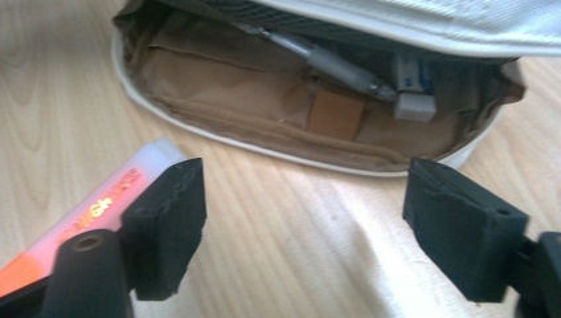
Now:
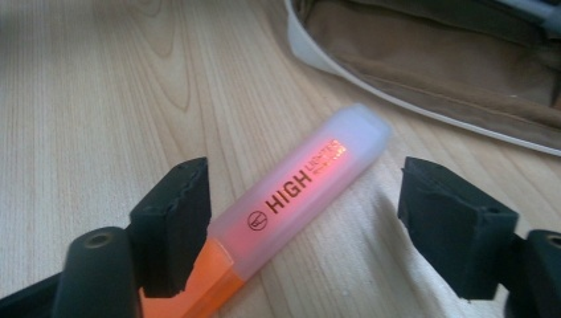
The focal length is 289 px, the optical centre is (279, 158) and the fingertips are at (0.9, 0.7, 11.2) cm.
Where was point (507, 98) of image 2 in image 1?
[276, 122]
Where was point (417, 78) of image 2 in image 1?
[213, 111]
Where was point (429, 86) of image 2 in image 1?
[223, 116]
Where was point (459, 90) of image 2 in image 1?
[244, 117]
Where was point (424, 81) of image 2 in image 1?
[219, 112]
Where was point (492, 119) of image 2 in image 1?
[268, 140]
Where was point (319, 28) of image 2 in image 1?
[150, 72]
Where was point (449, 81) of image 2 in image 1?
[238, 110]
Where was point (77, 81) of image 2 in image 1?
out of view
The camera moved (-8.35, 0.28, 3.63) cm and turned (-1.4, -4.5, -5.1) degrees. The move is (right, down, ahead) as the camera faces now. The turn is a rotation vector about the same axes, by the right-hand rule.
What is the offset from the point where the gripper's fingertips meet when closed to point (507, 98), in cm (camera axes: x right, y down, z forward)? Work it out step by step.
Same point in image 1: (276, 122)
Lens distortion: small
With the camera's turn undone = (276, 122) rotated by (1.4, 4.5, 5.1) degrees = (302, 116)
Parallax in x = 302 - 507 = -205 px
Pixels from centre = 302 - 279 = 23 px
Depth = (focal length × move right - pixels from centre × move ahead) / parallax = (289 × (-8.35) - 23 × 3.63) / (-205) = (-2413.15 - 83.49) / (-205) = -2496.64 / (-205) = 12.2 cm
Right of the camera = (x - centre x) × depth / focal length = (507 - 279) × 12.2 / 289 = 9.6 cm
Down from the camera = (y - centre y) × depth / focal length = (98 - 158) × 12.2 / 289 = -2.5 cm
From the fingertips = (right, down, depth) - fingertips = (9.6, -2.5, 12.2) - (0.9, 0.7, 11.2) = (8.7, -3.2, 1.0) cm
Between the fingers? no
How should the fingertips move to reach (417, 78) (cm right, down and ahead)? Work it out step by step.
Same point in image 1: (213, 111)
Lens distortion: small
With the camera's turn undone = (213, 111) rotated by (1.4, 4.5, 5.1) degrees = (241, 100)
Parallax in x = 241 - 417 = -176 px
Pixels from centre = 241 - 279 = -38 px
Depth = (focal length × move right - pixels from centre × move ahead) / parallax = (289 × (-8.35) - (-38) × 3.63) / (-176) = (-2413.15 - (-137.94)) / (-176) = -2275.21 / (-176) = 12.9 cm
Right of the camera = (x - centre x) × depth / focal length = (417 - 279) × 12.9 / 289 = 6.2 cm
Down from the camera = (y - centre y) × depth / focal length = (78 - 158) × 12.9 / 289 = -3.6 cm
From the fingertips = (right, down, depth) - fingertips = (6.2, -3.6, 12.9) - (0.9, 0.7, 11.2) = (5.3, -4.3, 1.7) cm
Between the fingers? no
